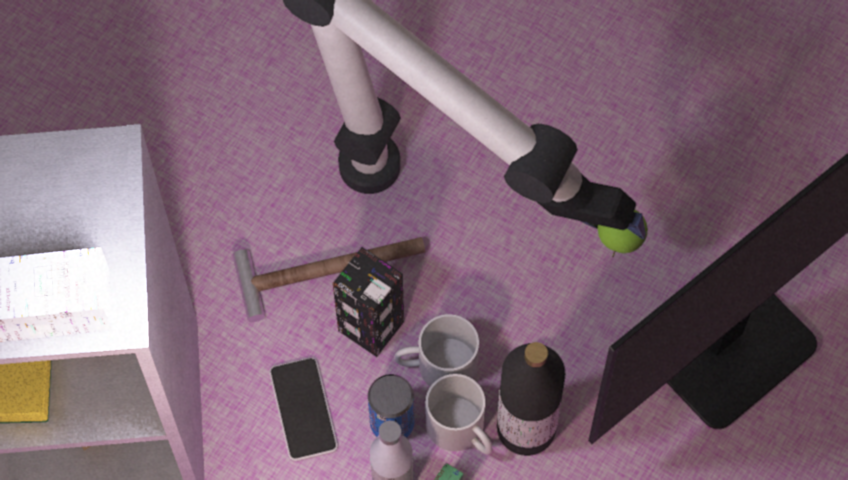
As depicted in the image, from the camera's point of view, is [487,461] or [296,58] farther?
[296,58]

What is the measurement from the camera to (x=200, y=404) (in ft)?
9.815

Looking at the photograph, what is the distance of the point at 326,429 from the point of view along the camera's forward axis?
117.35 inches

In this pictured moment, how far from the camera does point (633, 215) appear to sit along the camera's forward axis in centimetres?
283.7

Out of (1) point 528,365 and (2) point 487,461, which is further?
(2) point 487,461

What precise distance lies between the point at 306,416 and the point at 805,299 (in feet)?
2.538

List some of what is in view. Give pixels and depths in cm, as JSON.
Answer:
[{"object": "can", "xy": [391, 403], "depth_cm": 287.7}, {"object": "box", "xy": [369, 301], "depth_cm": 286.7}]

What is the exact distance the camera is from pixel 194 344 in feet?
9.752

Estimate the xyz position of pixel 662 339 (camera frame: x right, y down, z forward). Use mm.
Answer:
(309, 129, 2632)

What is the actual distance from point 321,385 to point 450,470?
0.253 meters

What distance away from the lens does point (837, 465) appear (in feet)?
9.725

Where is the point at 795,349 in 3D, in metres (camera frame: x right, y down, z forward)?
(0.554, 0.163, 3.027)

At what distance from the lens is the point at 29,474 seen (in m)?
2.946

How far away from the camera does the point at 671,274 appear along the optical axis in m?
3.088

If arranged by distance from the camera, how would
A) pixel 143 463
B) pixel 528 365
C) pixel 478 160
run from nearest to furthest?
pixel 528 365
pixel 143 463
pixel 478 160

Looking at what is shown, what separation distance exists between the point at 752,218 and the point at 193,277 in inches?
33.95

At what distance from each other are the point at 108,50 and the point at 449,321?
74.0 cm

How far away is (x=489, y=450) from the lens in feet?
9.555
